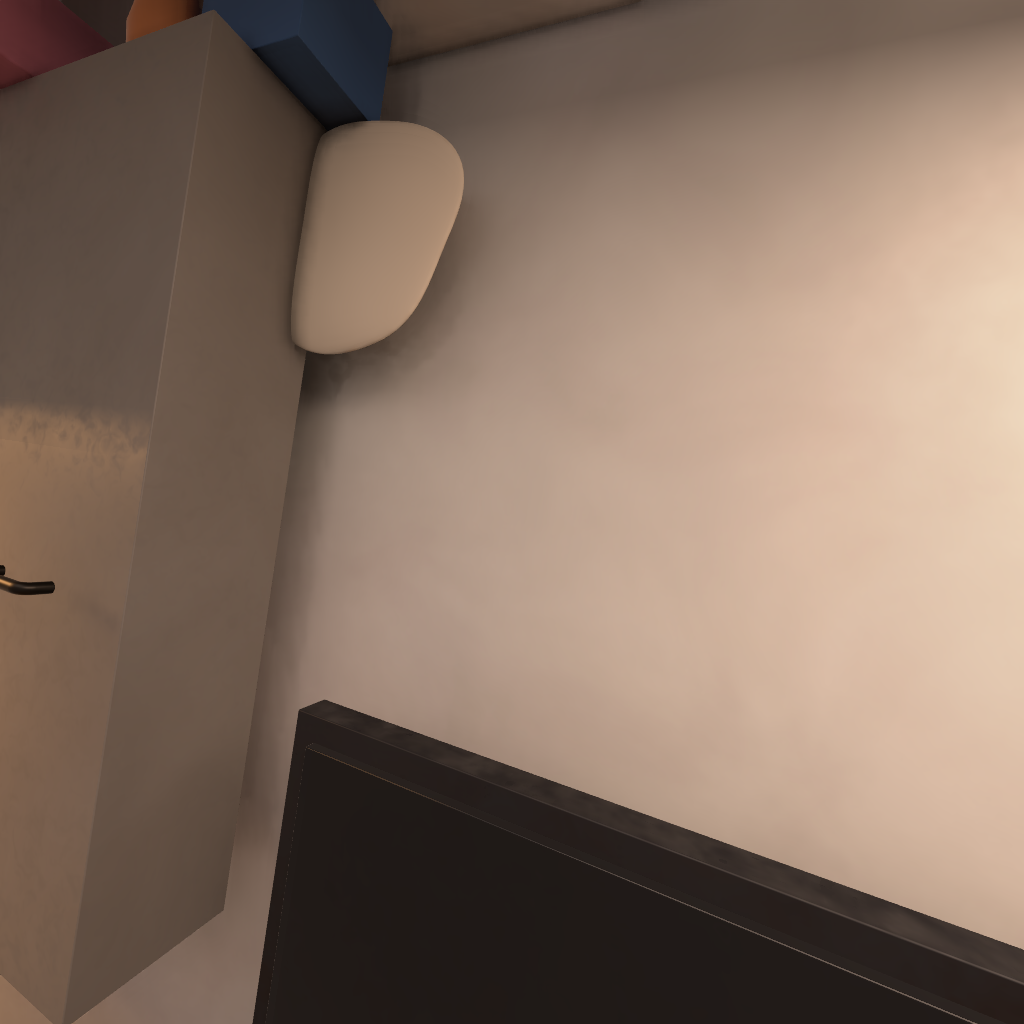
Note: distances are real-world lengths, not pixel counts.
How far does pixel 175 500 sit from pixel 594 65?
0.98m

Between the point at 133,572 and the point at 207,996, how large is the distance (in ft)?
3.37

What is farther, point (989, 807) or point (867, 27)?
point (867, 27)

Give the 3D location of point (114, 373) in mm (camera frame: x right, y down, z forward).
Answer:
(-569, -198, 708)

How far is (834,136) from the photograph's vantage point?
0.70 metres

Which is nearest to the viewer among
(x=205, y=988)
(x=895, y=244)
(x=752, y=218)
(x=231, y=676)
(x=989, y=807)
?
(x=989, y=807)

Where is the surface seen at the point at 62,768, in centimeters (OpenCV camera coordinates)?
(-63.5, 36.2, 69.9)

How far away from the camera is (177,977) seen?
42.77 inches

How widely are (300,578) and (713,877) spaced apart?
0.86 m

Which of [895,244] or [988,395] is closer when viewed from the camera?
[988,395]

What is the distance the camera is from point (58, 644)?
720 millimetres

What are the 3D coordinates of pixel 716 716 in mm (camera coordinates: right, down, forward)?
(295, 295, 713)

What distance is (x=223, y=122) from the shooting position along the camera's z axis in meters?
0.70

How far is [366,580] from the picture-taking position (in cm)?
95.9

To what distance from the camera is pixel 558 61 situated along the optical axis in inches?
34.28

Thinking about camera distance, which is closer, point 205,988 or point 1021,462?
point 1021,462

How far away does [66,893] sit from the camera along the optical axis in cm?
67.9

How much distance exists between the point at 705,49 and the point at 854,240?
40.0cm

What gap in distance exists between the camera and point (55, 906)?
27.02 inches

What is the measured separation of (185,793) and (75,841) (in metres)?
0.14

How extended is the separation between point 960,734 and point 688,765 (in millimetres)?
330

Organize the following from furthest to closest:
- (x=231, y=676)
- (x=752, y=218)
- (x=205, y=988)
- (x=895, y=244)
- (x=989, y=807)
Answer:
(x=205, y=988)
(x=231, y=676)
(x=752, y=218)
(x=895, y=244)
(x=989, y=807)

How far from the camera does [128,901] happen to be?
726 millimetres
